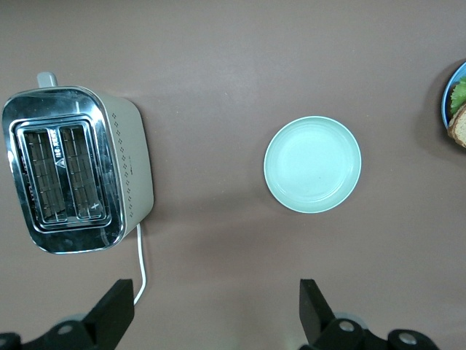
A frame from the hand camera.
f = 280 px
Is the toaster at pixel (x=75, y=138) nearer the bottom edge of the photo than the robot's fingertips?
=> No.
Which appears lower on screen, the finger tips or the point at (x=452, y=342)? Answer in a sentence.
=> In the photo, the point at (x=452, y=342) appears lower than the finger tips.
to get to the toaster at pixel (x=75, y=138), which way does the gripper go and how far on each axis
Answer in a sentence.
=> Seen from the gripper's frame, the fingertips reach the toaster by moving 23.6 centimeters to the left, 9.9 centimeters up and 27.5 centimeters forward.
